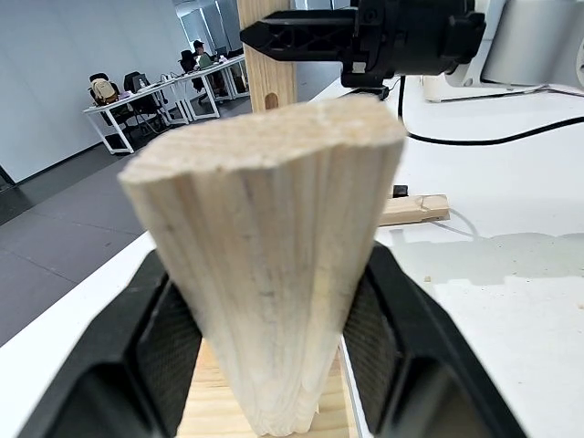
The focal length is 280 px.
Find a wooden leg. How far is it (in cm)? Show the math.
Location: (273, 275)
Edge pixels: (190, 307), (385, 201)
Apparent span = √((385 − 190)² + (307 − 201)²) = 222 px
Real span ≈ 5.2 cm
Depth = focal length × real span ÷ apparent span = 280 × 5.2 ÷ 222 = 6.6 cm
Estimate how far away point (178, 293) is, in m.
0.065
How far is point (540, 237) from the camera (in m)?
0.290
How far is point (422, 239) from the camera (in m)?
0.333
